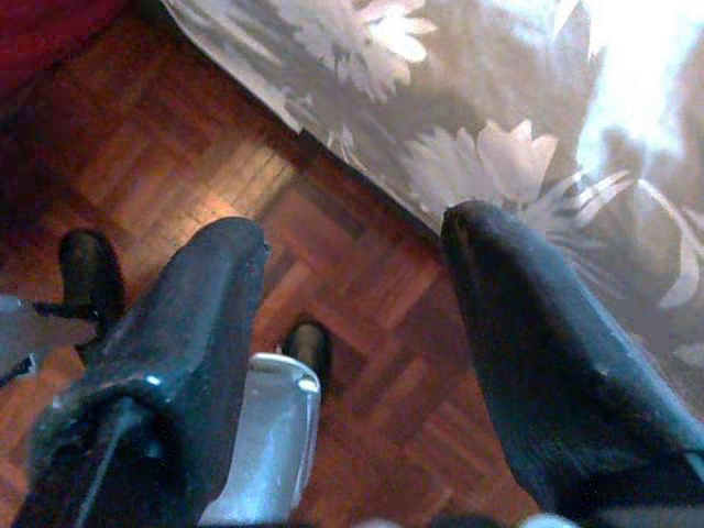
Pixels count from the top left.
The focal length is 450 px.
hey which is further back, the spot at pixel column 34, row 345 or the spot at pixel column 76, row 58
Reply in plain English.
Of the spot at pixel column 34, row 345 and the spot at pixel column 76, row 58, the more remote from the camera is the spot at pixel column 76, row 58.
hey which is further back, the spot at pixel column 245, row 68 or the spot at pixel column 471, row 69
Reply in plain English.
Of the spot at pixel column 245, row 68 and the spot at pixel column 471, row 69, the more remote from the camera is the spot at pixel column 245, row 68.
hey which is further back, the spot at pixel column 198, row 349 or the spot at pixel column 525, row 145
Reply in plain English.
Of the spot at pixel column 198, row 349 and the spot at pixel column 525, row 145, the more remote from the camera is the spot at pixel column 525, row 145.
